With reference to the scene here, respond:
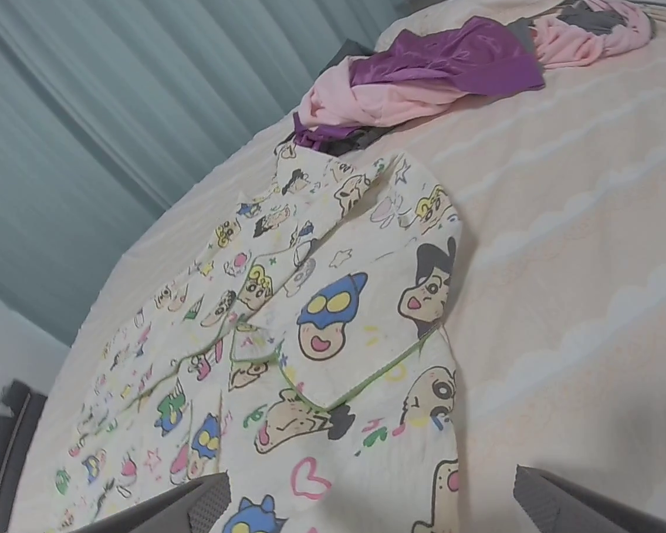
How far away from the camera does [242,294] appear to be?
0.286 metres

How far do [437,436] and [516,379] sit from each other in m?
0.046

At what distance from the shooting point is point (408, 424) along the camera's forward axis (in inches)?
4.16

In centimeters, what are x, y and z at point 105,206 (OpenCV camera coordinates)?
(-127.5, -37.9, 151.9)

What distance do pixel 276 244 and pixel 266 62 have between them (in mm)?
1419

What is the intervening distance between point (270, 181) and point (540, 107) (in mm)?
438

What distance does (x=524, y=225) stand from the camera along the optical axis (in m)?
0.172

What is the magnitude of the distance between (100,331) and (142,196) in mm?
1118

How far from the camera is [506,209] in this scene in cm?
19.1

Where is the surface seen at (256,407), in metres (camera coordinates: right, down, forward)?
(-0.051, 0.089, 0.181)

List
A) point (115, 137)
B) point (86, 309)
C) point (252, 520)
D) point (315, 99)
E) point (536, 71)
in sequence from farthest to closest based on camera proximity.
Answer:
point (86, 309) → point (115, 137) → point (315, 99) → point (536, 71) → point (252, 520)

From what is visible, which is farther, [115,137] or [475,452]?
[115,137]

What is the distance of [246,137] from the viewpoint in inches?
59.71

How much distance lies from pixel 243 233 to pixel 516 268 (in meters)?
0.351

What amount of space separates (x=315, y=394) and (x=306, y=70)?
1.616 metres

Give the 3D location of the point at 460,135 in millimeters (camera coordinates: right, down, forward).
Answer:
(131, -144, 303)

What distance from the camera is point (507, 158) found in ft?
0.761

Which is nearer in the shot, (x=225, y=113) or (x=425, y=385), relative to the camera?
(x=425, y=385)

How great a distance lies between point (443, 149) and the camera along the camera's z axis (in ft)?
0.976

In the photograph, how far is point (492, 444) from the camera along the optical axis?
0.326ft

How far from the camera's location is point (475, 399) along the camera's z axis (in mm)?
117

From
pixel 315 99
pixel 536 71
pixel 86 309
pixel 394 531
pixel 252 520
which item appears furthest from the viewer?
pixel 86 309

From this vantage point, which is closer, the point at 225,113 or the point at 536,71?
the point at 536,71
